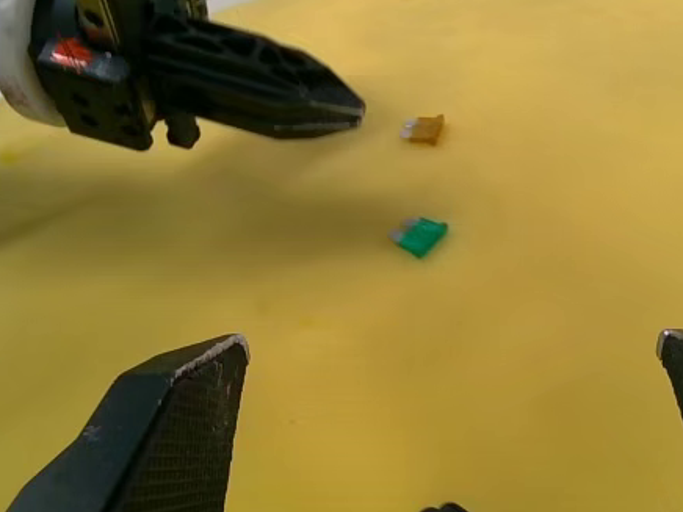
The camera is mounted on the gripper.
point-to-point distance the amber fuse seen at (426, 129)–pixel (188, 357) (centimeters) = 22.5
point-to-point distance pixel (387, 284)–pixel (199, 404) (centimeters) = 15.2
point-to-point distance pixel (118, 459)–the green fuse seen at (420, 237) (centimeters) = 18.7
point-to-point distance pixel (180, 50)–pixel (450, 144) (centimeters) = 12.7
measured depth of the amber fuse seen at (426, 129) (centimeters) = 29.1
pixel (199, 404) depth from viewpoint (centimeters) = 8.3
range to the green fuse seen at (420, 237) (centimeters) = 24.1
